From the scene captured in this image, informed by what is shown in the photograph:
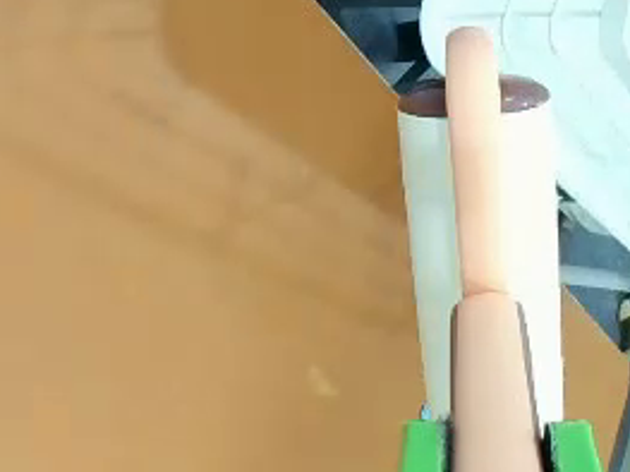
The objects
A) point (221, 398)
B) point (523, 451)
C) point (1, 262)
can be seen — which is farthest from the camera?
point (221, 398)

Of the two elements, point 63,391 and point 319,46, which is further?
point 319,46

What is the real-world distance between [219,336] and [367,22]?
54.77 inches

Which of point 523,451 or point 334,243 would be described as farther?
point 334,243

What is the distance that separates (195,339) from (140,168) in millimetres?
108

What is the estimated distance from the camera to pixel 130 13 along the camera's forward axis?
0.458 metres

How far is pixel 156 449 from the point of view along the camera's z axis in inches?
19.54

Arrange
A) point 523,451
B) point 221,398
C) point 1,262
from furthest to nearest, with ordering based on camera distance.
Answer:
point 221,398 > point 1,262 > point 523,451

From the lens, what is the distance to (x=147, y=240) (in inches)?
19.02

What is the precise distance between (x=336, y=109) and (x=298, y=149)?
0.158 feet

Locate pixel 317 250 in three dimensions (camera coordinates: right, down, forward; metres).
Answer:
(0.001, 0.010, 0.594)

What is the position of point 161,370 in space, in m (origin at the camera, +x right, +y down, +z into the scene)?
(-0.090, 0.077, 0.497)

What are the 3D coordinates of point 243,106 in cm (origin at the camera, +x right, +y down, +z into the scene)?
(-4.5, -7.9, 53.1)

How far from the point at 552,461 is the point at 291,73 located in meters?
0.447

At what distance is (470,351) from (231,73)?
1.279ft

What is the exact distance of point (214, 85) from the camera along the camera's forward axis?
0.511 m

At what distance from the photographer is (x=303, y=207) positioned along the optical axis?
1.906 ft

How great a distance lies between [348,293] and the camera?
61.7 cm

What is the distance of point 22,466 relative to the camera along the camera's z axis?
42.7cm

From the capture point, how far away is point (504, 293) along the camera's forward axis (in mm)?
165

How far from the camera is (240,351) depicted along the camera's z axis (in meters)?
0.544
